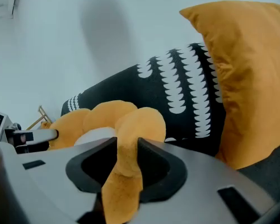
the surface at 92,102 z-depth: 376 mm
the surface at 108,71 depth (from camera): 319 mm
the surface at 84,26 depth estimate: 200 mm
distance from the surface at 179,83 to the surface at 84,26: 442 mm
